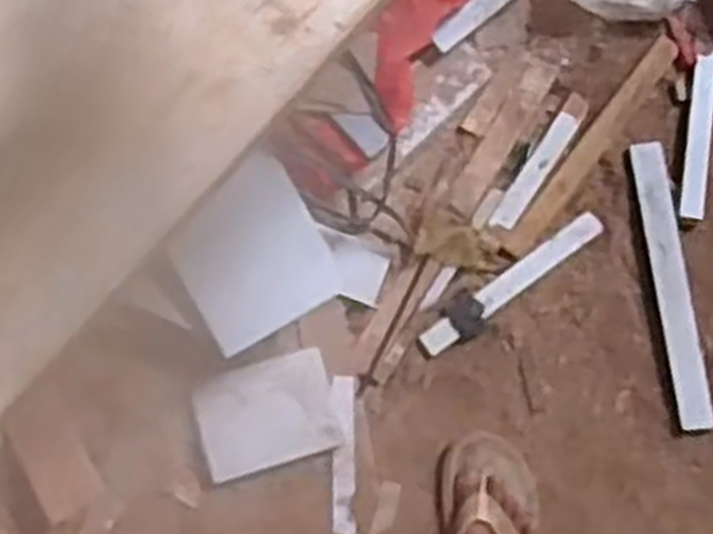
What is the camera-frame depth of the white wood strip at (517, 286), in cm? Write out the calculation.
Opposite edges: (421, 349), (595, 217)
Physical span parallel to the image plane: about 27.7 cm
Span in the image = sqrt((595 - 421)^2 + (349 - 217)^2) = 218 px
Focal length: about 1050 px
Distance from the camera = focal length * physical span / span in the image = 1050 * 27.7 / 218 = 133.4 cm
